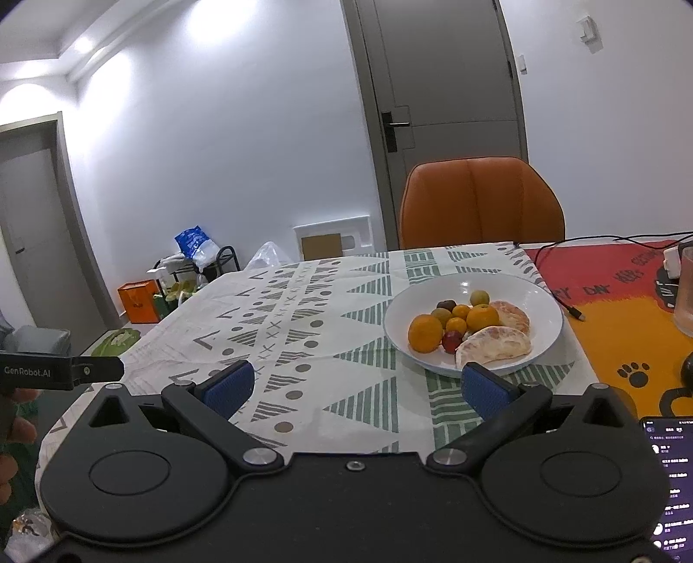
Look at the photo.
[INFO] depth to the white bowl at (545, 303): 34.0 cm.
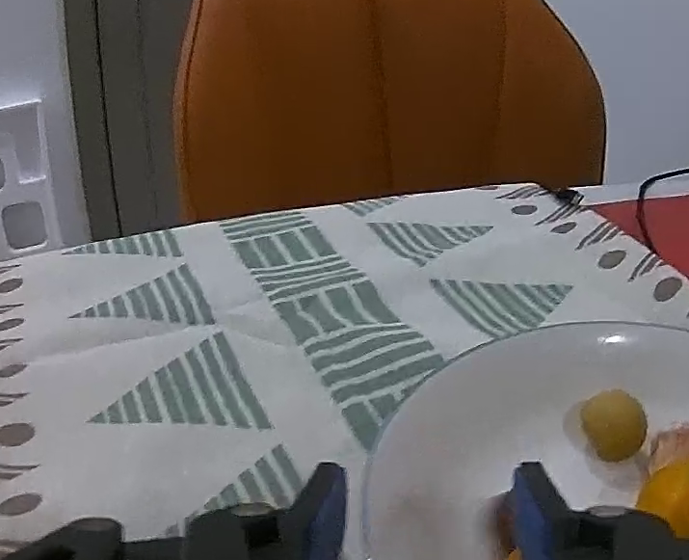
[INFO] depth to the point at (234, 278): 40.1 cm.
